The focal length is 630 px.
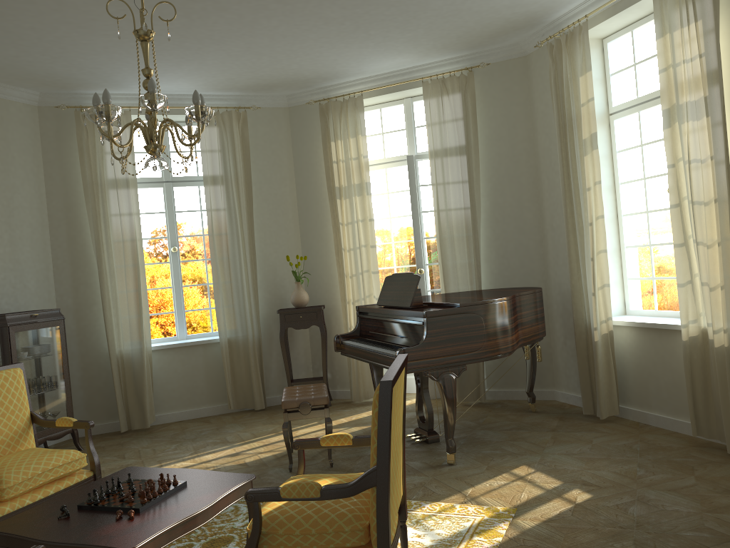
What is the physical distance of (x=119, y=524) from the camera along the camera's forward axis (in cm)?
275

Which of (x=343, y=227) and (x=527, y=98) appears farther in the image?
(x=343, y=227)

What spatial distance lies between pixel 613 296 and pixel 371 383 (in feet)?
9.13

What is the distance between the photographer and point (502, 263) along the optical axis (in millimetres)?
6572

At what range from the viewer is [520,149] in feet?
21.1

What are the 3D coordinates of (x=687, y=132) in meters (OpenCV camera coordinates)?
(2.27, -1.00, 4.45)

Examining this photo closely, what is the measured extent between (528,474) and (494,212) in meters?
3.03

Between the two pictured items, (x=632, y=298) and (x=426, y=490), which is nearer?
(x=426, y=490)

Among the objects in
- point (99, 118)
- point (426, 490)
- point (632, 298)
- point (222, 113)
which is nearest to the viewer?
point (99, 118)

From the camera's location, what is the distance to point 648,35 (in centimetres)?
532

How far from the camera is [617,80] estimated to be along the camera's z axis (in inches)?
224

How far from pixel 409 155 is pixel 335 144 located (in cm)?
86

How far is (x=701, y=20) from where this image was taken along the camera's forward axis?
4262 millimetres

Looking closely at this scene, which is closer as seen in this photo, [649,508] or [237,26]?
[649,508]

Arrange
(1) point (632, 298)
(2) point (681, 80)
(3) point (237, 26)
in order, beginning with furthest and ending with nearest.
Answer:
(1) point (632, 298)
(3) point (237, 26)
(2) point (681, 80)

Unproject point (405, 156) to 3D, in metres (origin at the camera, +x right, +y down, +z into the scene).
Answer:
(0.46, -1.35, 7.28)

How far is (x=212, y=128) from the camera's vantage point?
7.04 meters

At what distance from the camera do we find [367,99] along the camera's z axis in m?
7.16

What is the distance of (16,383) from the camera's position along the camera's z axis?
409 centimetres

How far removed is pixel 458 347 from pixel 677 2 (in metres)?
2.89

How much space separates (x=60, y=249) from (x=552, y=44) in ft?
17.4

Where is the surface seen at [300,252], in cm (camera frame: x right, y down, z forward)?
(-77, -26, 755)

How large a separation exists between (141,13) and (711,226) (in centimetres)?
385
